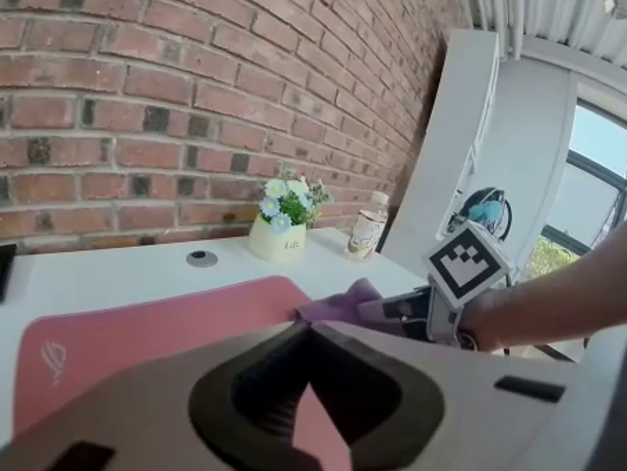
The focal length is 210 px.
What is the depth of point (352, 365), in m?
0.072
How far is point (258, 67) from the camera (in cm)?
36.4
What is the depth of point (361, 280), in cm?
29.5
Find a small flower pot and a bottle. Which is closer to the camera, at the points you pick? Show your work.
Small flower pot: pixel (274, 247), depth ≈ 41.6 cm
Bottle: pixel (370, 225), depth ≈ 49.2 cm
Comparison: 41.6 < 49.2
Closer: small flower pot
